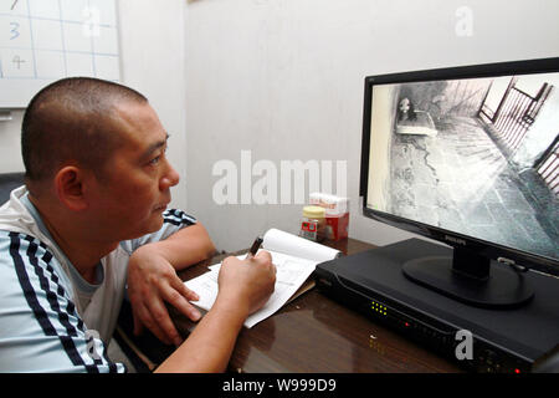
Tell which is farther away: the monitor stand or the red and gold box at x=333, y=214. the red and gold box
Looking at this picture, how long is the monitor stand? 20.5 centimeters
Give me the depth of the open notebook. 91.9 centimeters
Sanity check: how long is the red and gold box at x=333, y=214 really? 10.3 centimeters
